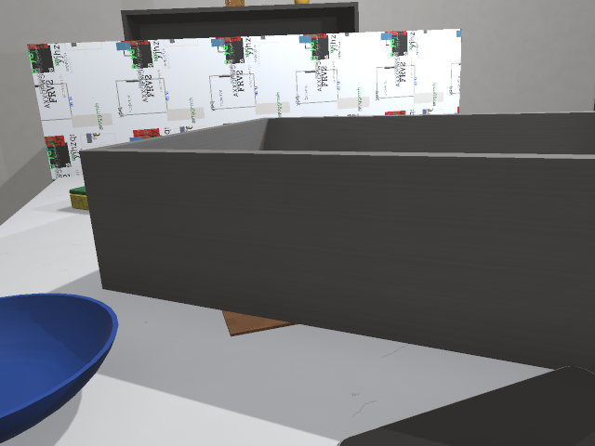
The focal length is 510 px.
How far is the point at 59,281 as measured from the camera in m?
0.47

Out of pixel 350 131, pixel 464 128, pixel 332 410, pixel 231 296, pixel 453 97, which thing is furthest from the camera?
pixel 453 97

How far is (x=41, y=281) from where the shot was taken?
472 millimetres

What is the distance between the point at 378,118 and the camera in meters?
0.58

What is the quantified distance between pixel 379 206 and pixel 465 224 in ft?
0.17

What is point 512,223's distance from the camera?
0.904ft

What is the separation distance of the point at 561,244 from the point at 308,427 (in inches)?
6.41

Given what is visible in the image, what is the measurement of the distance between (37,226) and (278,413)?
532mm

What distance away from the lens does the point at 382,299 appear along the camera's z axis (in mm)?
323

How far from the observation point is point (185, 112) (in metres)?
1.07

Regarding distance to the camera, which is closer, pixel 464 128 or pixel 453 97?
pixel 464 128

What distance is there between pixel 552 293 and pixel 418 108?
98.0 centimetres

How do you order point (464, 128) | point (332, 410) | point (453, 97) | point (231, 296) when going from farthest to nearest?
point (453, 97), point (464, 128), point (231, 296), point (332, 410)

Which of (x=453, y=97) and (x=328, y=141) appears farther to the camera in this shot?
(x=453, y=97)

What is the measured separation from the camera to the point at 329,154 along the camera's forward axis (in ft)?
1.02

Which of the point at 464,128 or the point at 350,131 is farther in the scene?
the point at 350,131

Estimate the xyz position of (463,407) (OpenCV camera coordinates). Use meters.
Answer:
(0.082, 0.091, 0.249)

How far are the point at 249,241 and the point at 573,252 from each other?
0.20 m

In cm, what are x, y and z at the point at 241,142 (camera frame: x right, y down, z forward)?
(-6.6, -9.4, 59.4)

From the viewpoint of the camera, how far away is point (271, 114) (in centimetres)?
111.5

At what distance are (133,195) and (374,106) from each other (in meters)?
0.87

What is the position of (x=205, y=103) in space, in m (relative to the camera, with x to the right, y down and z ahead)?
(-0.194, -0.254, 1.076)

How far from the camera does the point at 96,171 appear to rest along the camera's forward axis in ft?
1.33
